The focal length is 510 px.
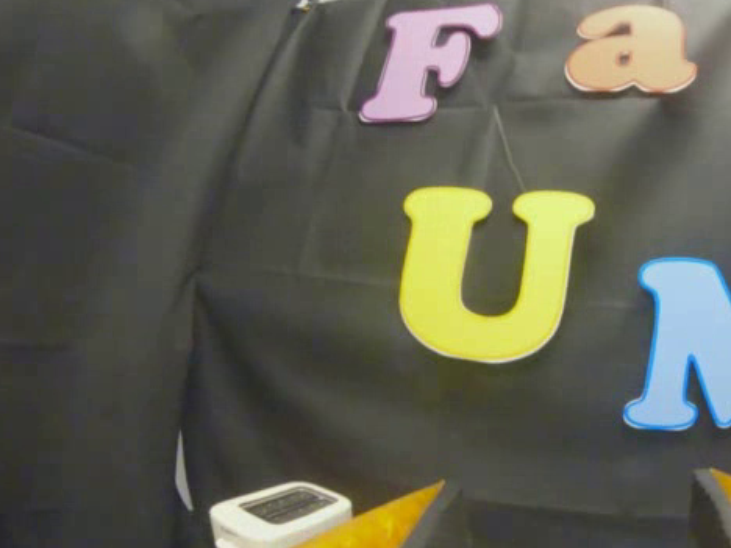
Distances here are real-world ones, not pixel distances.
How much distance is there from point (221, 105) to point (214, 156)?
0.147 m

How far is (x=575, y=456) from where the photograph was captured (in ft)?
2.319

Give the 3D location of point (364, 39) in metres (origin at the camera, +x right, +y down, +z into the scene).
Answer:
(-0.050, -0.651, 1.138)

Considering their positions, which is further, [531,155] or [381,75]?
[381,75]

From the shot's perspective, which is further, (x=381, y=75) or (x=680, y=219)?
(x=381, y=75)

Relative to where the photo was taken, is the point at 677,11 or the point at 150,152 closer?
the point at 677,11

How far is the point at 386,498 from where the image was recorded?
0.869 metres

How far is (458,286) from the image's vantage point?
2.798 ft

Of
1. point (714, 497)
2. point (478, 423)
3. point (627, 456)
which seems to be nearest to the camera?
point (714, 497)

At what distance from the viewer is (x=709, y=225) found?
660 mm

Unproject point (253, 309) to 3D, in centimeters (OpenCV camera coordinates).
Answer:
(-24.2, 8.3, 104.4)

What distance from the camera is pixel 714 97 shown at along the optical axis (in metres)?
0.686

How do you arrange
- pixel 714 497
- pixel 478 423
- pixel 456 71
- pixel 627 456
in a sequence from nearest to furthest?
pixel 714 497 < pixel 627 456 < pixel 478 423 < pixel 456 71

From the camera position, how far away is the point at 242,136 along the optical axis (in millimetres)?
1180

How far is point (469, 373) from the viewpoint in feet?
2.695

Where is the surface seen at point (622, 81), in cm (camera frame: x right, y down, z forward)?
(44.9, -41.7, 77.6)

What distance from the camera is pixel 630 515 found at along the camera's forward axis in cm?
63.6

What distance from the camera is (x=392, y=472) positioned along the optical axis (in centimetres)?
86.7

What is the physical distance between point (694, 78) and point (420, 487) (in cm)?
100.6

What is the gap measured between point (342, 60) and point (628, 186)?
2.599ft

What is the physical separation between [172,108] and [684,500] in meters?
1.326

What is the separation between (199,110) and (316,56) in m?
0.351

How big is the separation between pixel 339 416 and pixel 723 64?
107.2 centimetres
